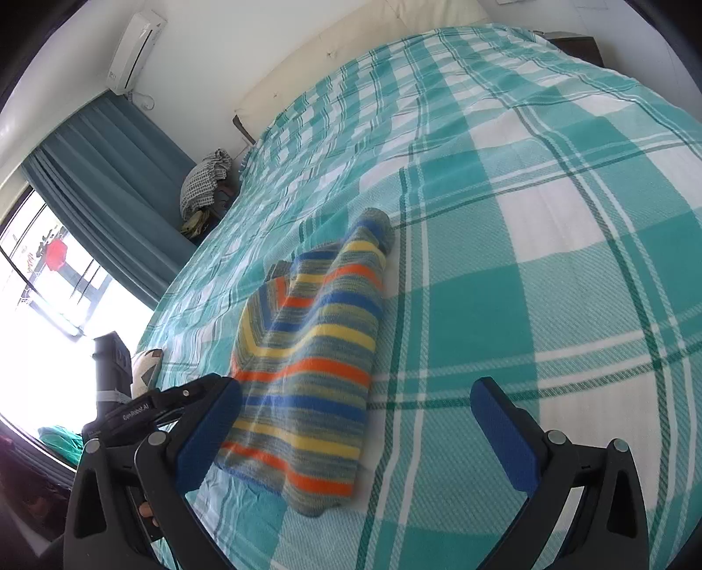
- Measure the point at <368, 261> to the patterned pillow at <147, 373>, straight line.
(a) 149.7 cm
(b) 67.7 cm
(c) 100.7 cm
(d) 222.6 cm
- (b) 67.7 cm
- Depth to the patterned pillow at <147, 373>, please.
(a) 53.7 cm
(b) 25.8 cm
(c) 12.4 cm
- (a) 53.7 cm
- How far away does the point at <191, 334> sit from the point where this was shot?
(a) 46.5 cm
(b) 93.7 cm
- (a) 46.5 cm
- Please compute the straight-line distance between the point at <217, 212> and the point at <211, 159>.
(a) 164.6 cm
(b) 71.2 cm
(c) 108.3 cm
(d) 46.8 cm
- (d) 46.8 cm
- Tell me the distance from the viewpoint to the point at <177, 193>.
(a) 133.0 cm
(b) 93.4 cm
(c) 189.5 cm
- (c) 189.5 cm
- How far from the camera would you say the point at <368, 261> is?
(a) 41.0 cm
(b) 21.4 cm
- (b) 21.4 cm
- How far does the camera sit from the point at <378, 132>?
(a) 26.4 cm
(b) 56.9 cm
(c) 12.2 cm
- (b) 56.9 cm
